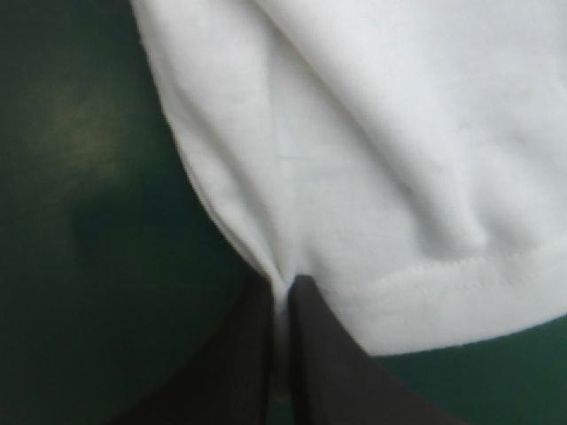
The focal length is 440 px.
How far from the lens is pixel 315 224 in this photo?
104mm

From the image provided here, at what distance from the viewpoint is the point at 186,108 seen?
0.092 meters

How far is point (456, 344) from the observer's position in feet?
0.387

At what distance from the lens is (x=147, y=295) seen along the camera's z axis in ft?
0.362

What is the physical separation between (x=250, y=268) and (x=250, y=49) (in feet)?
0.170

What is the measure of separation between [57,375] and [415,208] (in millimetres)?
104

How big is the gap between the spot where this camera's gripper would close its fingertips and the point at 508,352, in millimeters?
63

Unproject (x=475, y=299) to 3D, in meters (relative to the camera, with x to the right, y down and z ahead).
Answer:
(0.049, 0.028, 0.111)

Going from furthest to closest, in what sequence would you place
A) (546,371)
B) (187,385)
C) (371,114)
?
(546,371), (371,114), (187,385)

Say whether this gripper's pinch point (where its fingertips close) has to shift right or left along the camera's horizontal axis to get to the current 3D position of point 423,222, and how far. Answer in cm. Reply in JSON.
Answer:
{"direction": "right", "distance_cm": 3.3}

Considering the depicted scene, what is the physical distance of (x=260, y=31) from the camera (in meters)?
0.089

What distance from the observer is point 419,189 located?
0.330 feet

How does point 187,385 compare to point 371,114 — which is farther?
point 371,114

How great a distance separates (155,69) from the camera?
0.089 meters

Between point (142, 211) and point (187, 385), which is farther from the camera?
point (142, 211)

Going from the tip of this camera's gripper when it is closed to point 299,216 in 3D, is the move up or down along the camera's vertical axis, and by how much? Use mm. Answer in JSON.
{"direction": "up", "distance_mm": 25}

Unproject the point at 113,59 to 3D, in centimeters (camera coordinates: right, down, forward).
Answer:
(-3.3, -2.6, 8.8)

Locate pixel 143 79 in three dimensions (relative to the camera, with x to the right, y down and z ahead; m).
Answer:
(-0.028, -0.023, 0.090)

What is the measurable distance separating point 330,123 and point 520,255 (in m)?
0.058

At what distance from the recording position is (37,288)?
4.27 inches

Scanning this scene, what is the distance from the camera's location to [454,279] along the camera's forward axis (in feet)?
0.362

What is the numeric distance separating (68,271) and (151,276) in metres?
0.020

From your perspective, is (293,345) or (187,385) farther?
(293,345)

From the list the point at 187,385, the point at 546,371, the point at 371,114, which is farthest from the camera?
the point at 546,371

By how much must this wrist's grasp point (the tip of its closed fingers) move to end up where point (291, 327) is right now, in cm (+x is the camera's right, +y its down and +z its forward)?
(0.1, 0.0, -1.8)

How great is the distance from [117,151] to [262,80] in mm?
35

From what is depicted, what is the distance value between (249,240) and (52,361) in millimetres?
65
